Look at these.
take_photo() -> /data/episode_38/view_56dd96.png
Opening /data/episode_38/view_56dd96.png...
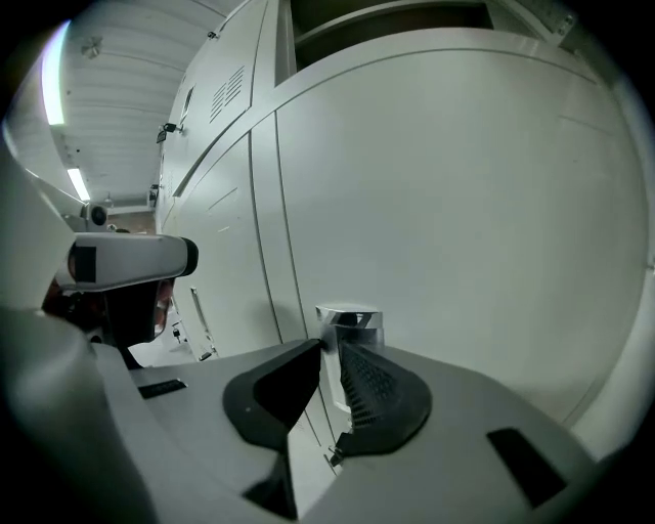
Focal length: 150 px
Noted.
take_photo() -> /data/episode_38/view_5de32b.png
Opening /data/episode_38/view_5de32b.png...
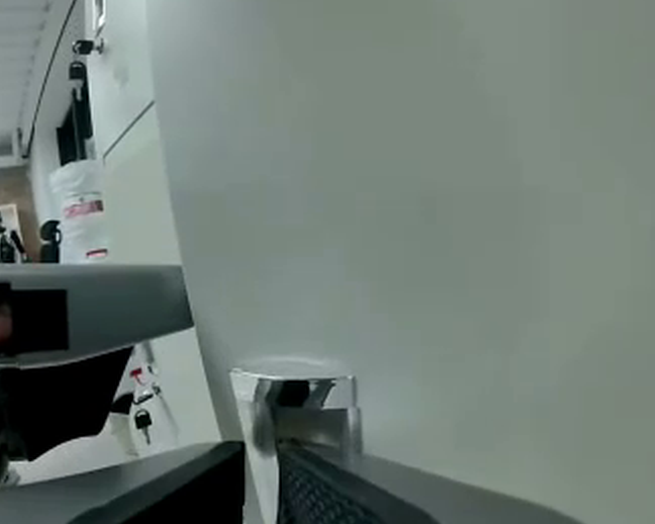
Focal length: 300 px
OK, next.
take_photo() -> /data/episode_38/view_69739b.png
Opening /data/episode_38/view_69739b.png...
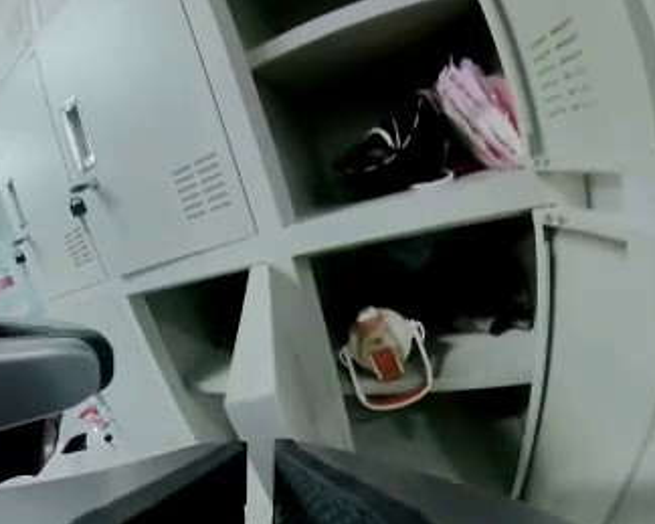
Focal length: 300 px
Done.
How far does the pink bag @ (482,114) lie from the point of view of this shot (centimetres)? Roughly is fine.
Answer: Somewhere near 31 cm.
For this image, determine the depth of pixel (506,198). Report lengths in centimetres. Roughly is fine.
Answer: Depth: 26 cm.
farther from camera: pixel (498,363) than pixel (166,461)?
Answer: yes
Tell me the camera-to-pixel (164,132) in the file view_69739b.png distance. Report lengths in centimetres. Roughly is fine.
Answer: Roughly 31 cm from the viewpoint.
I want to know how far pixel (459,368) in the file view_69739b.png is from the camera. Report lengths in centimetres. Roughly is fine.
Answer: It's about 41 cm away.
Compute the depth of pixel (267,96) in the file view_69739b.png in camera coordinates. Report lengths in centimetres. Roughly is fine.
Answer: About 36 cm from the camera.
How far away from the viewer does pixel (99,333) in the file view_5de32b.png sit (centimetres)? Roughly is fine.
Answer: I'd estimate 8 cm.
